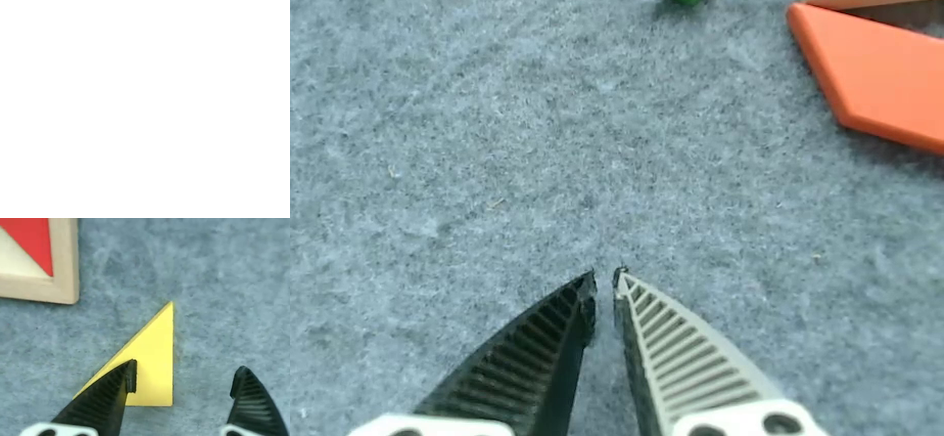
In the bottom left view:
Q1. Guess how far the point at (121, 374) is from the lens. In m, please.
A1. approximately 0.107m

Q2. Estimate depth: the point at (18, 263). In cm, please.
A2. approximately 9.8cm

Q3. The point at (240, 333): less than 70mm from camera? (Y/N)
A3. N

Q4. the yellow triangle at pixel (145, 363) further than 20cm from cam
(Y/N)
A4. N

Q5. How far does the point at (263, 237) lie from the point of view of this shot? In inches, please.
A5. approximately 3.7in

